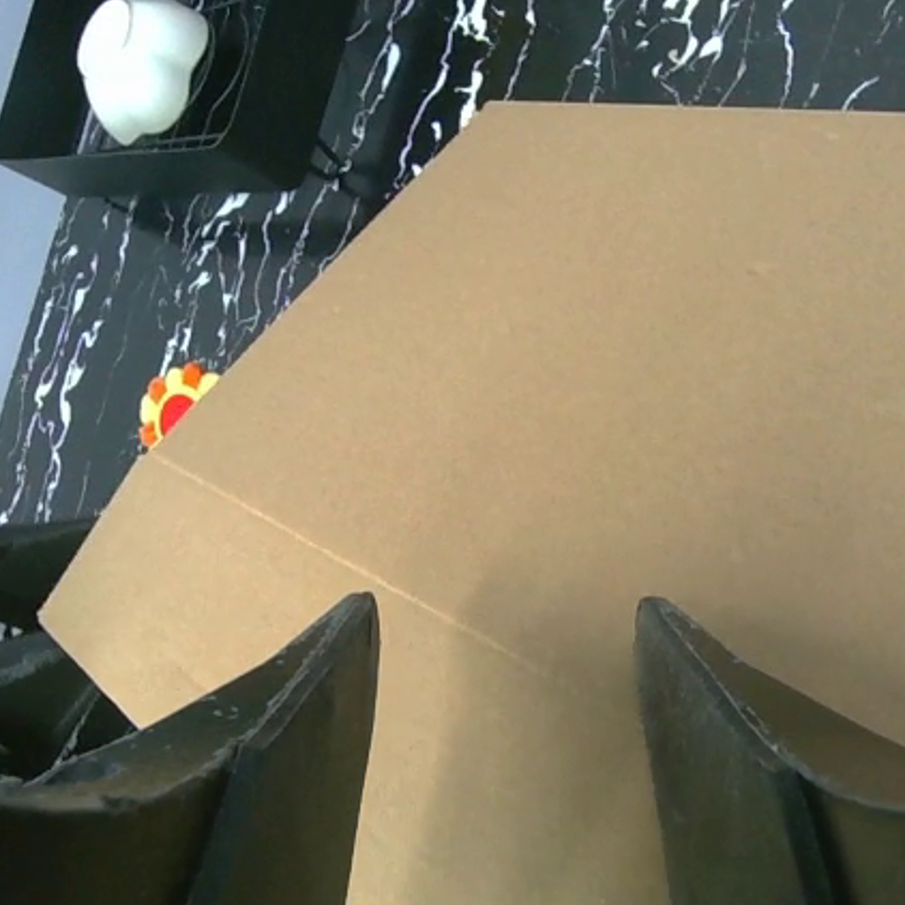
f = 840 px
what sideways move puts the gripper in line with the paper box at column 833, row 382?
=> right by 6.9 cm
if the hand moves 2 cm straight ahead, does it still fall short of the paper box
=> yes
